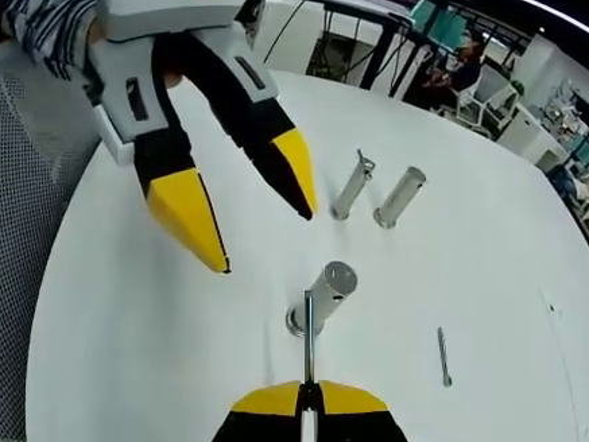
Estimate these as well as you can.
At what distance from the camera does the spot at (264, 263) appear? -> 21.0 cm
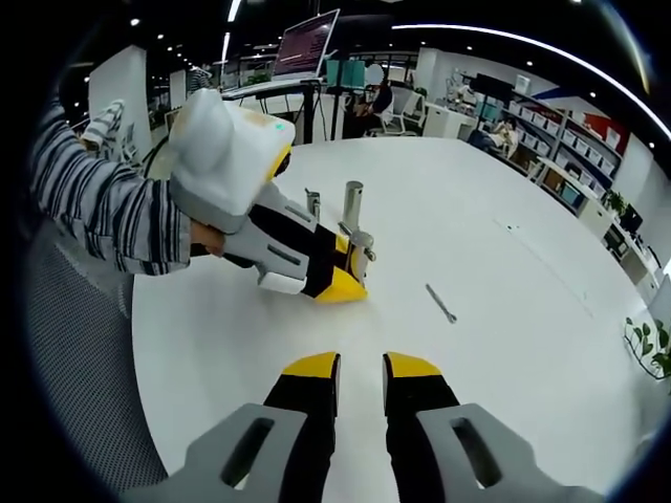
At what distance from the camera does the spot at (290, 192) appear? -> 33.9 cm
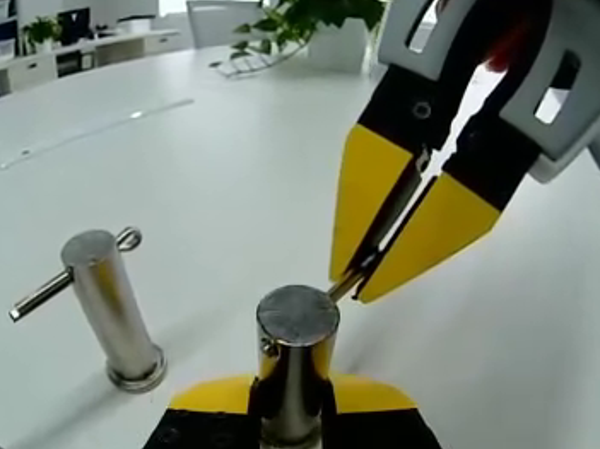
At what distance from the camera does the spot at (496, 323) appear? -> 16.5 cm
